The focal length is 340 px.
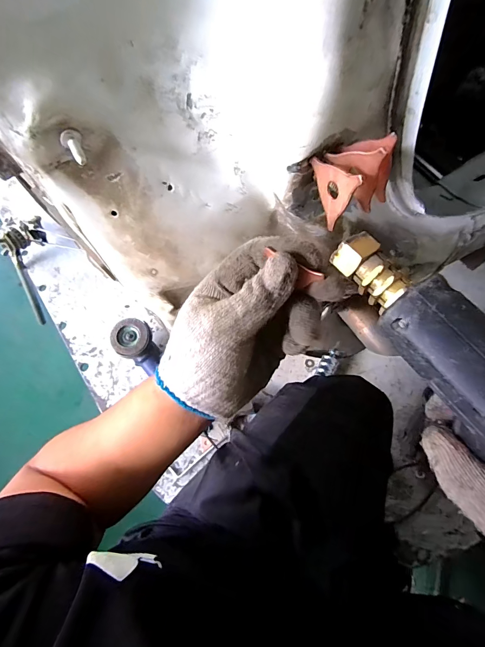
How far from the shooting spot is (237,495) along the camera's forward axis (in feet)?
1.577

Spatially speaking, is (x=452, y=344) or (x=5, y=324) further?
(x=5, y=324)

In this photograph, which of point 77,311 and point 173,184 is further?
point 77,311

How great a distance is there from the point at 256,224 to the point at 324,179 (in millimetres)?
96

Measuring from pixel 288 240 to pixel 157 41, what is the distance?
0.478 ft

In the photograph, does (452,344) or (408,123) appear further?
(408,123)

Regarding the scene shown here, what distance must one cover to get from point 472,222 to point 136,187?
0.307m

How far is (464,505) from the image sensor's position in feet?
0.593

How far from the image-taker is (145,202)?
0.255m

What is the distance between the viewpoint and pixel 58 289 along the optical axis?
102.0 cm

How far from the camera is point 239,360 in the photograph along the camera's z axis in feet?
0.766

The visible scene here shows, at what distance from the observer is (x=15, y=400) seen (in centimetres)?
171.6

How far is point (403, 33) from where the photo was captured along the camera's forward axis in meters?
0.173

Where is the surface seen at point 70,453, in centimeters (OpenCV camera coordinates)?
(-16.9, 12.7, 33.1)

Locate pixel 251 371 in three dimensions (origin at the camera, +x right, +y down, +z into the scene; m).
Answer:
(0.007, 0.037, 0.257)

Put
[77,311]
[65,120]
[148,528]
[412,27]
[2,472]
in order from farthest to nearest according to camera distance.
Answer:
1. [2,472]
2. [77,311]
3. [148,528]
4. [65,120]
5. [412,27]

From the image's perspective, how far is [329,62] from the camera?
6.51 inches

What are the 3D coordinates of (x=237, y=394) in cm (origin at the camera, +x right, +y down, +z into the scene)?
(-0.3, 5.3, 25.3)

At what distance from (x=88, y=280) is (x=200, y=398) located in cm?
91.5

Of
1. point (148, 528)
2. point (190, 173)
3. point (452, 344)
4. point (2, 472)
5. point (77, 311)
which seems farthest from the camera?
point (2, 472)

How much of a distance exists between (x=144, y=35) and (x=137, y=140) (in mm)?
58

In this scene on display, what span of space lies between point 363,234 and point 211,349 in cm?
11.7

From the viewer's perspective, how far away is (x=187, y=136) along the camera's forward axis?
0.245 m
